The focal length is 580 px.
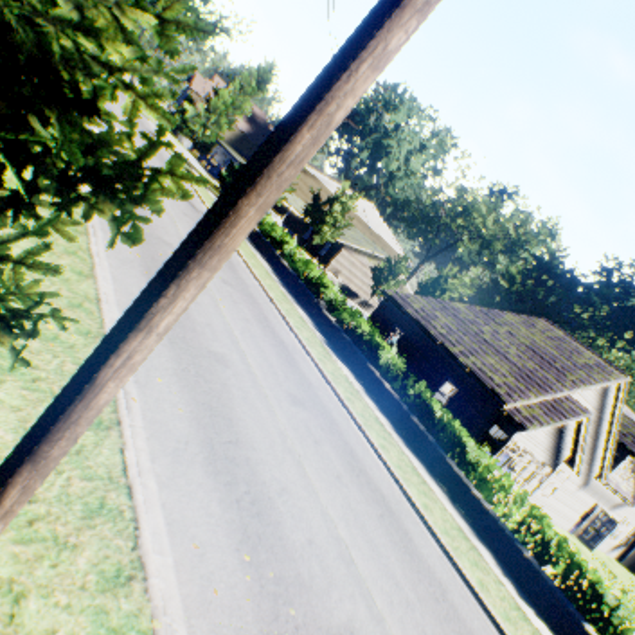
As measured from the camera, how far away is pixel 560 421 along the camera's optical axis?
70.8 feet

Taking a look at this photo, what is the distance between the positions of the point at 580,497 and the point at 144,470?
26689 mm

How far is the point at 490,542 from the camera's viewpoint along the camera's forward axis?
16720 millimetres

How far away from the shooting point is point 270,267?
33906mm

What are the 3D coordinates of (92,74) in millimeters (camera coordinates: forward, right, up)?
(3339, -1196, 1315)

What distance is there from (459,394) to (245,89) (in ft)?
187

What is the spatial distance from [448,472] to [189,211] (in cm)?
1931

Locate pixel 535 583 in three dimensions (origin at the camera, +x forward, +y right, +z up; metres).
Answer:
(15.20, 6.08, -7.42)

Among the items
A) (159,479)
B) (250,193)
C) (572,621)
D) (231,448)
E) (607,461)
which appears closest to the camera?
(250,193)

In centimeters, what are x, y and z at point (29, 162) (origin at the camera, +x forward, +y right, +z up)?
(458, -209, 113)

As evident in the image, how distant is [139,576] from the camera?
6428mm

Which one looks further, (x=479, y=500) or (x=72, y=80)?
(x=479, y=500)

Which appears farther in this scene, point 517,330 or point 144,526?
point 517,330

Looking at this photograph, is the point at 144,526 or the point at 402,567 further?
the point at 402,567

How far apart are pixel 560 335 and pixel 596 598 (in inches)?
596

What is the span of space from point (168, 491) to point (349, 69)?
7109 mm

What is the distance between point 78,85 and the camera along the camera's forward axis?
11.0 feet

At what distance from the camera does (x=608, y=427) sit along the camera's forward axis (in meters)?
26.3

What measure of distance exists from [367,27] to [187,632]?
6.23m

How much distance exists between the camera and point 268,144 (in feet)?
8.84

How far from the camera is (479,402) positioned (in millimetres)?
23163

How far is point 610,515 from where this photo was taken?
29.5 meters

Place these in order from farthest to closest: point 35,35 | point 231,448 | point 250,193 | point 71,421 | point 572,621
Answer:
point 572,621
point 231,448
point 35,35
point 71,421
point 250,193
